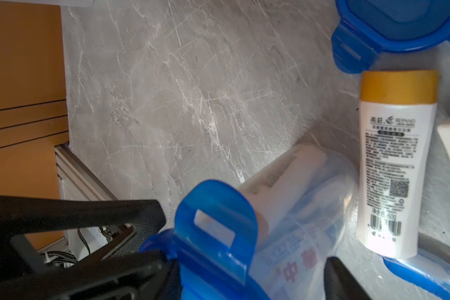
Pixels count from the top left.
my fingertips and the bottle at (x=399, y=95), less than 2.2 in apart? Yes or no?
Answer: No.
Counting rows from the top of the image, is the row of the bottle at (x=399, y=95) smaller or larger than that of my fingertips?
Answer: Smaller.
